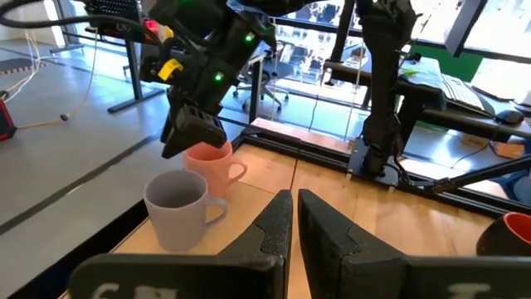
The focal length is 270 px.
> I'm aiming for the pink mug at [211, 163]: left or right from here?
[A] right
[B] left
B
> How far forward is the handle at [235, 178], measured from the fingertips along where the gripper points?
[A] 39 cm
[B] 145 cm
[C] 76 cm
A
> Give me the side offset to the handle at [235, 178], measured from the fingertips.
[A] left by 8 cm
[B] right by 8 cm
A
> Project the fingertip-to-pink mug at [211, 163] vector onto the approach axis: how long is it?
[A] 17 cm
[B] 33 cm
B
